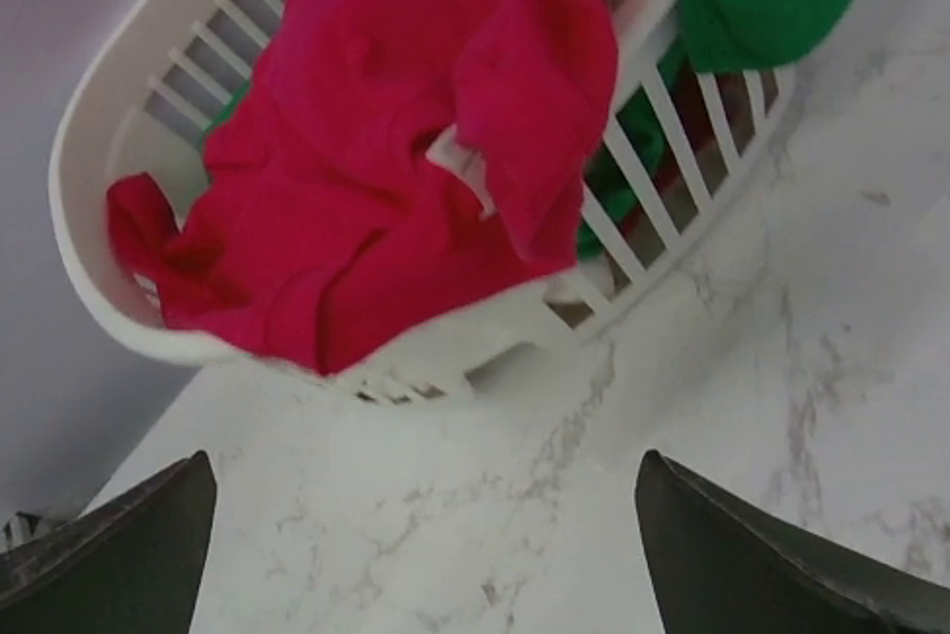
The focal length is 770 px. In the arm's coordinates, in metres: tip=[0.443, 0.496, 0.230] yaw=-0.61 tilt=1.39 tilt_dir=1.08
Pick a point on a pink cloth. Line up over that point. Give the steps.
Pink cloth: pixel (443, 12)
Spot straight below the gripper: (709, 630)
Error right in the image ≈ -0.023 m
Error up in the image ≈ 0.212 m
Image right, in the arm's axes = (cos(yaw), sin(yaw)) = (cos(-0.61), sin(-0.61)) = (0.820, -0.573)
Image up, in the arm's axes = (-sin(yaw), cos(yaw)) = (0.573, 0.820)
Move = error right · image right + error up · image up = -0.023 · (0.820, -0.573) + 0.212 · (0.573, 0.820) = (0.103, 0.187) m
Target = tip + move = (0.443, 0.496) + (0.103, 0.187) = (0.546, 0.683) m
Distance to move = √(0.103² + 0.187²) = 0.213 m
Lined up before the move (within 0.02 m)? 0.213 ≥ 0.02, so no
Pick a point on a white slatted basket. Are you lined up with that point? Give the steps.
White slatted basket: pixel (157, 84)
Spot straight below the gripper: (709, 630)
Error right in the image ≈ -0.246 m
Error up in the image ≈ 0.333 m
Image right, in the arm's axes = (cos(yaw), sin(yaw)) = (cos(-0.61), sin(-0.61)) = (0.820, -0.573)
Image up, in the arm's axes = (-sin(yaw), cos(yaw)) = (0.573, 0.820)
Move = error right · image right + error up · image up = -0.246 · (0.820, -0.573) + 0.333 · (0.573, 0.820) = (-0.011, 0.414) m
Target = tip + move = (0.443, 0.496) + (-0.011, 0.414) = (0.432, 0.910) m
Distance to move = √((-0.011)² + 0.414²) = 0.414 m
Lined up (within 0.02 m)? 0.414 ≥ 0.02, so no
